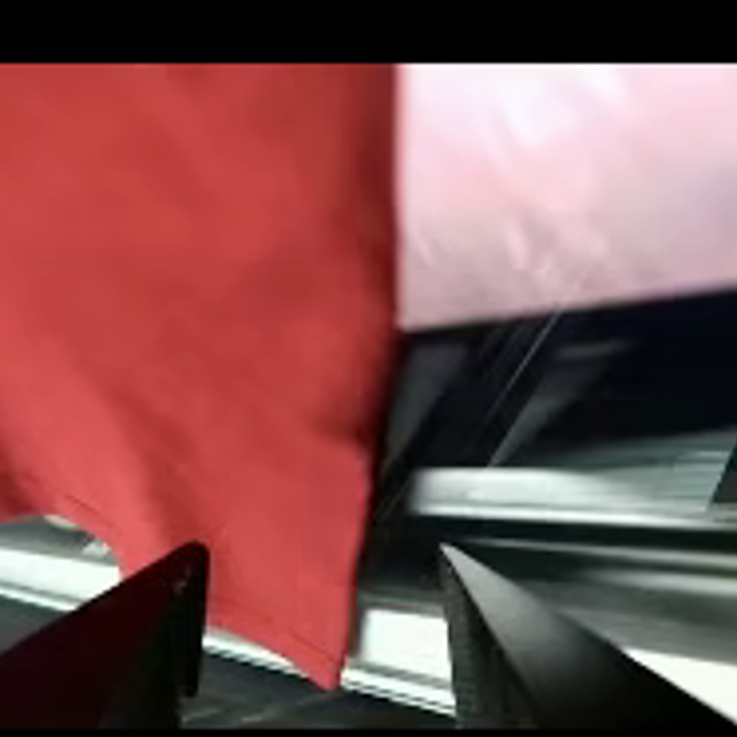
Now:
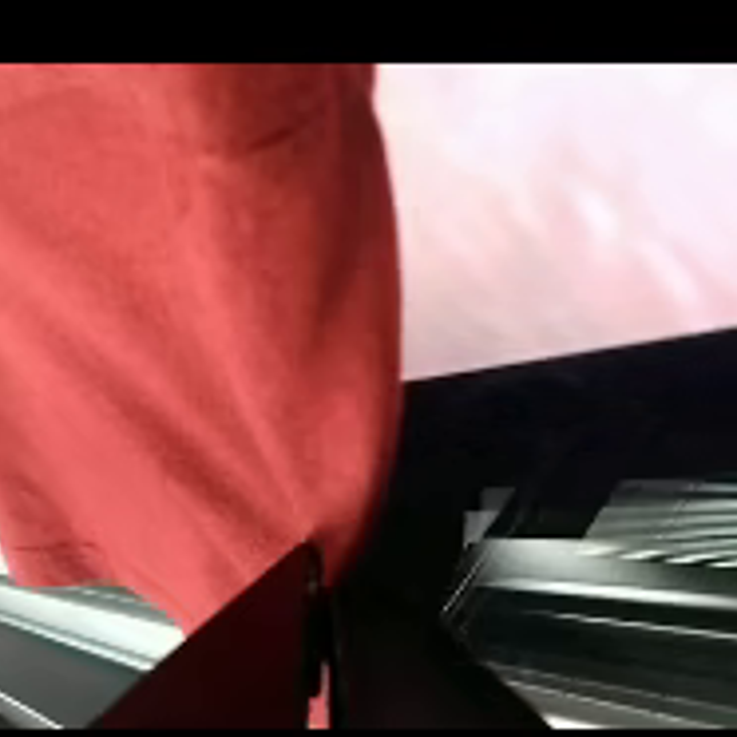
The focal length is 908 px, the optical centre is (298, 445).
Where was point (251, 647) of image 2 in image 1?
on the gripper
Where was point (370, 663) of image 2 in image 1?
on the gripper
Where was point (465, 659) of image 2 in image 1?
on the gripper
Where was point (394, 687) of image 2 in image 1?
on the gripper
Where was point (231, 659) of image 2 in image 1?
on the gripper
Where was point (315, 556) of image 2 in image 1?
on the gripper
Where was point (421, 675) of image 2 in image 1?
on the gripper
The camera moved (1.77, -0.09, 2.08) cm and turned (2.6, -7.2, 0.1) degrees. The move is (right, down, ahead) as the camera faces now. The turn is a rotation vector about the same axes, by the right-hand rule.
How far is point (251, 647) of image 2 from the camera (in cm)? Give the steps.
Same point in image 1: it moves with the camera, so can't triangulate
Depth: about 11.9 cm
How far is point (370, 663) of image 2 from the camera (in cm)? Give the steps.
Same point in image 1: it moves with the camera, so can't triangulate
Depth: about 11.5 cm
